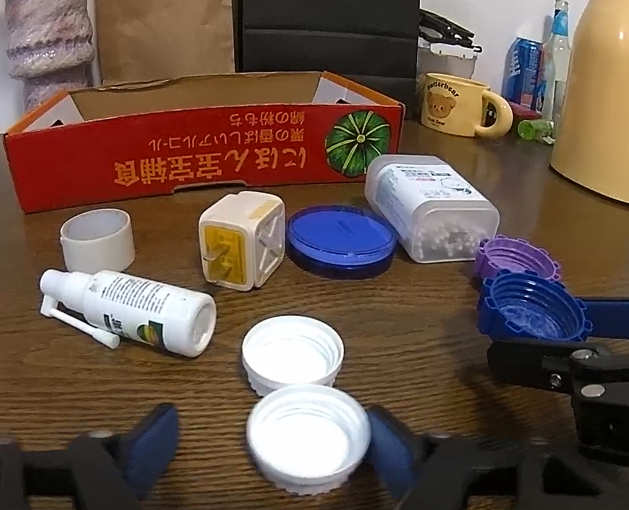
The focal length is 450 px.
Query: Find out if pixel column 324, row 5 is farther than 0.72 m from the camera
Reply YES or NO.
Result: NO.
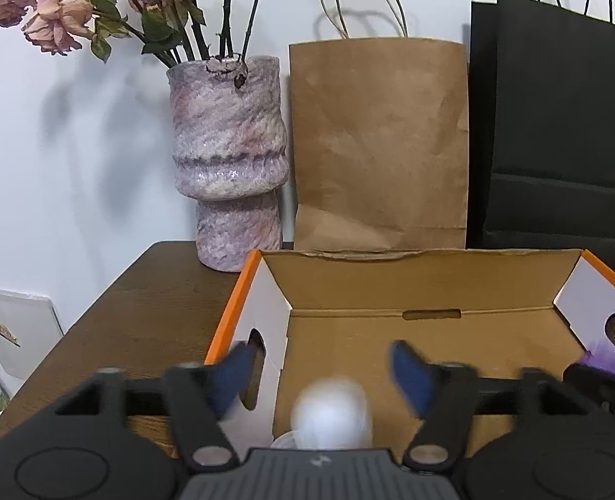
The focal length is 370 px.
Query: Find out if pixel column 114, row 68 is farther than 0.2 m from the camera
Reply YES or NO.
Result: YES.
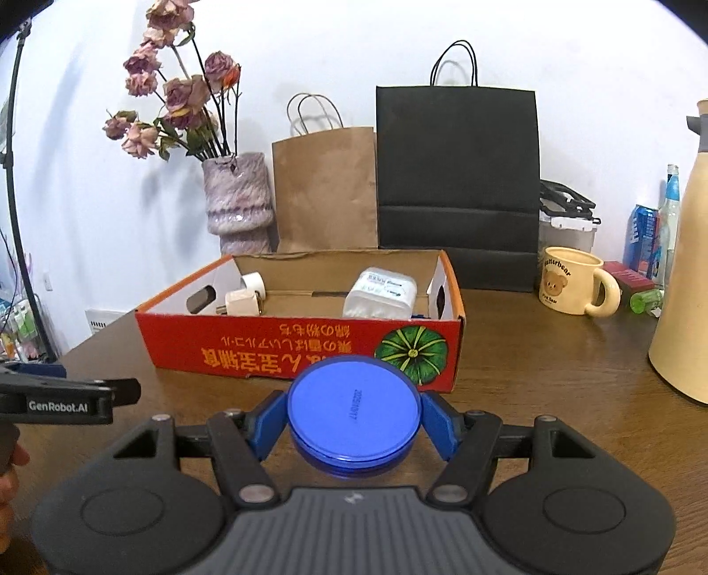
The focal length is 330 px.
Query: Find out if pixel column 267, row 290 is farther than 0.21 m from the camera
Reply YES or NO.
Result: YES.
